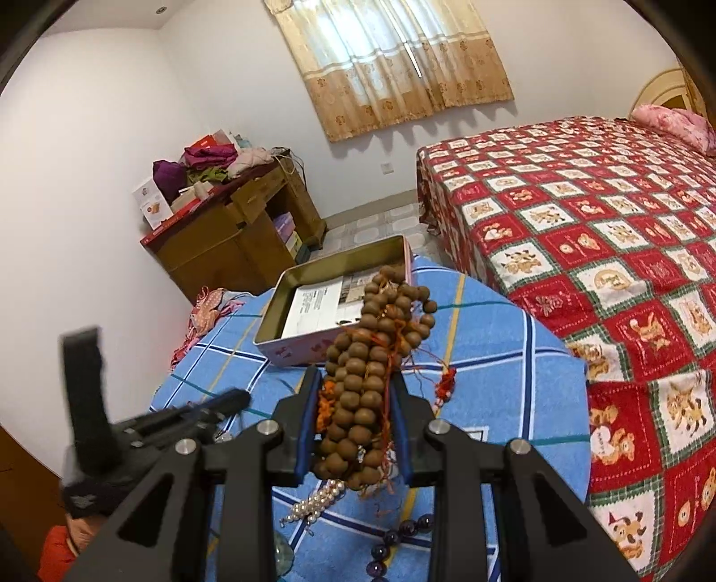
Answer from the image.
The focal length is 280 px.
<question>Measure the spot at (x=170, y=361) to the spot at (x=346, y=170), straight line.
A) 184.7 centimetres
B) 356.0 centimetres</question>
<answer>A</answer>
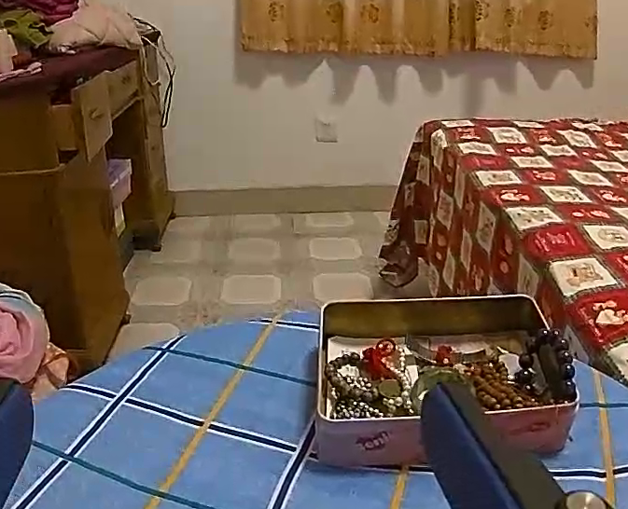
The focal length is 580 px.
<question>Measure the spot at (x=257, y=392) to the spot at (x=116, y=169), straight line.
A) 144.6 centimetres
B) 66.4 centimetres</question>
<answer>A</answer>
